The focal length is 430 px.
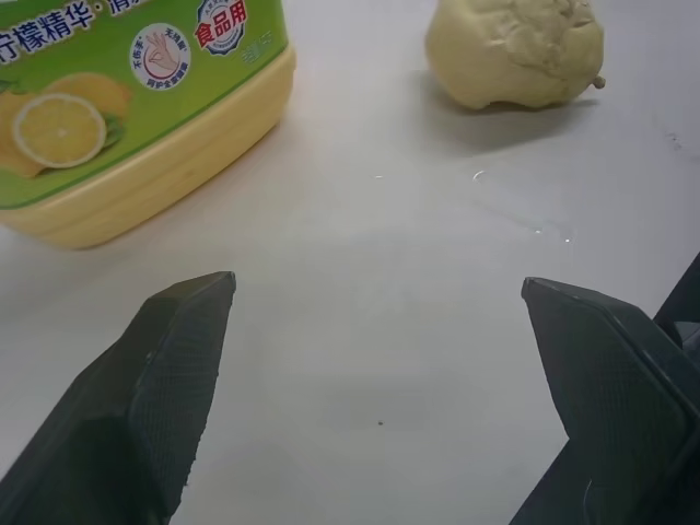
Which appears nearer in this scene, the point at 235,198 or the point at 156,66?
the point at 156,66

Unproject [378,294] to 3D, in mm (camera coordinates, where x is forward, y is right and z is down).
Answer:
(167, 11, 12)

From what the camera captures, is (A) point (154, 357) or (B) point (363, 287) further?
(B) point (363, 287)

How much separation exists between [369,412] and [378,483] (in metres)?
0.021

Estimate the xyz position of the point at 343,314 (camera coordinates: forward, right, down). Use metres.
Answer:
(0.163, -0.002, 0.019)

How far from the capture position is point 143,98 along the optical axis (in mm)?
155

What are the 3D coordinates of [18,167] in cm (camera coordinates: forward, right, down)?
(14.5, -11.3, -3.3)

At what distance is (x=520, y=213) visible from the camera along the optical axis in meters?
0.181

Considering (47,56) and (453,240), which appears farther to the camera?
(453,240)

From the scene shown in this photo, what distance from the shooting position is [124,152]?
162 mm

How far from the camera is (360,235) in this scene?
0.601 ft

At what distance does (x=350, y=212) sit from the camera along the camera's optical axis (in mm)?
190

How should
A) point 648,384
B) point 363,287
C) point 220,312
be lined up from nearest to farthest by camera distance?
point 648,384
point 220,312
point 363,287

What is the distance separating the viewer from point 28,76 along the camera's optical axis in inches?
5.06

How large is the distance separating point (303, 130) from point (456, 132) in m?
0.076

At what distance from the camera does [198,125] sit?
17.4 centimetres

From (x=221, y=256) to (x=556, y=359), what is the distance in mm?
138

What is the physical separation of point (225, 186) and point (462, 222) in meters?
0.111

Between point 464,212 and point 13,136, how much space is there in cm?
16.5

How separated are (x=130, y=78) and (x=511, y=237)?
154mm

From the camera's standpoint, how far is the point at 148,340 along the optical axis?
65mm

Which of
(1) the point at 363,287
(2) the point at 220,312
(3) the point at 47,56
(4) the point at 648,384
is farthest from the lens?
(1) the point at 363,287

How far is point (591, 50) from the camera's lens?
19.0cm
